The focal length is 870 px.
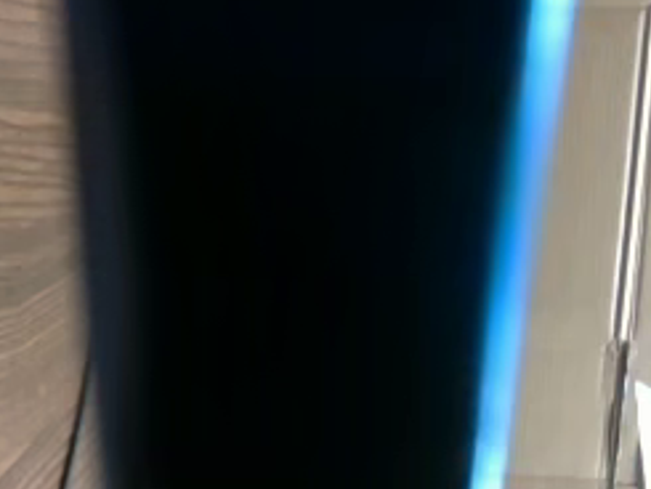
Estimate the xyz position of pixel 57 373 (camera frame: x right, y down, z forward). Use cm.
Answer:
(-14.5, 6.9, 45.7)

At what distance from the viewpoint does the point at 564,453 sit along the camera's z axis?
1073 mm

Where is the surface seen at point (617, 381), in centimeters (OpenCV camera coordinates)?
(34.9, 16.4, 105.3)

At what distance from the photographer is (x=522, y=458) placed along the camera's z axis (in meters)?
1.080

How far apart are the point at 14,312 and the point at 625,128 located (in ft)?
2.625

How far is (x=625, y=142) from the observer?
3.323 feet

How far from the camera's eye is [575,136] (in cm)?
101.5

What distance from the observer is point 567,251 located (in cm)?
103.4

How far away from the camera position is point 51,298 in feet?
1.453

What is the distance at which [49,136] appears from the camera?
1.399 ft

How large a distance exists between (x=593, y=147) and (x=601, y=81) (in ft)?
0.249

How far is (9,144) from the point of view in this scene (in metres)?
0.384

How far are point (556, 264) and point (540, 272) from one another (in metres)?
0.021

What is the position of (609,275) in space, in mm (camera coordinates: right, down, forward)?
(333, 36, 1036)

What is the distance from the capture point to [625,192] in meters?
1.021
